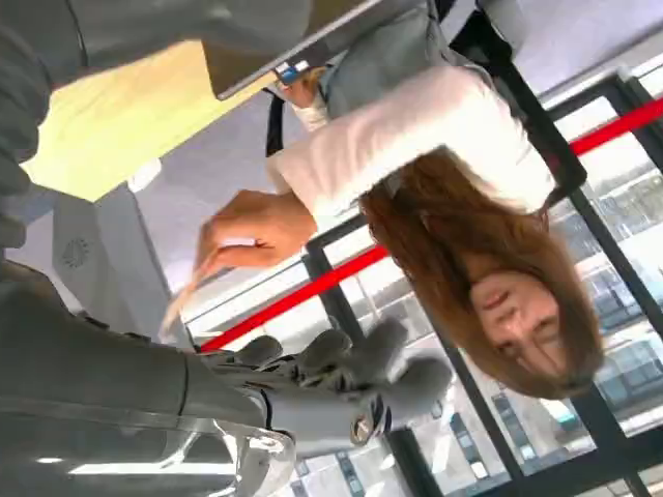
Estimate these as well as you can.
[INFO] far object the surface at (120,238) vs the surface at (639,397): The surface at (639,397).
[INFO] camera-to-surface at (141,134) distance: 0.60 metres.
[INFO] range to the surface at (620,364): 2.42 metres.
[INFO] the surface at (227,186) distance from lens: 2.21 metres.
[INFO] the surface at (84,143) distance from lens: 0.56 metres.
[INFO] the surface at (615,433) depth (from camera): 2.41 metres.
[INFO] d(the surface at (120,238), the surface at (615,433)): 2.63 metres.
